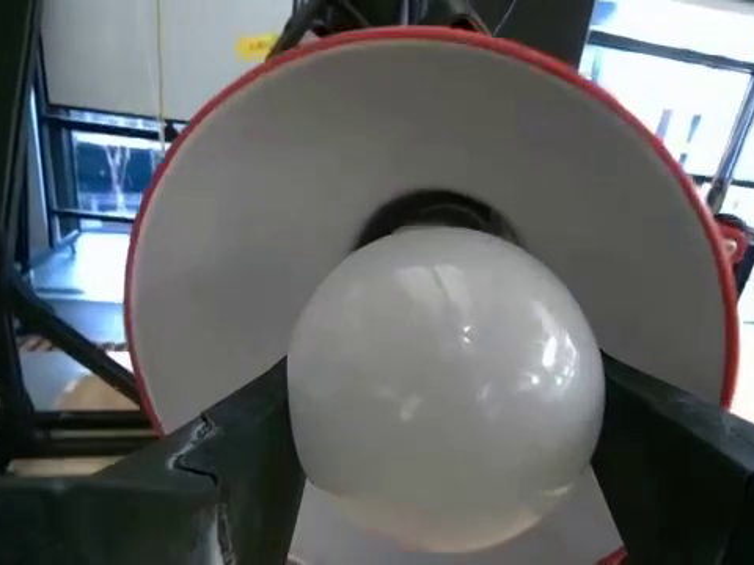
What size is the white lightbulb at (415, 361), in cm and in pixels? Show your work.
Physical span ≈ 5.1 cm
Endpoints: (327, 279), (553, 491)
Apparent span = √((553 - 327)² + (491 - 279)²) = 310 px
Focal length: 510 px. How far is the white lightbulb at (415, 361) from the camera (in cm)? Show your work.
Depth = focal length · physical span / apparent span = 510 · 5.1 / 310 = 8.4 cm
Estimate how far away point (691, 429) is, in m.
0.068
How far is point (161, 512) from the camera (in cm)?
4.8
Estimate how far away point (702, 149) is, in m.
3.810
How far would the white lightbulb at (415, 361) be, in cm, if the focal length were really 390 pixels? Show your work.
Depth = focal length · physical span / apparent span = 390 · 5.1 / 310 = 6.4 cm
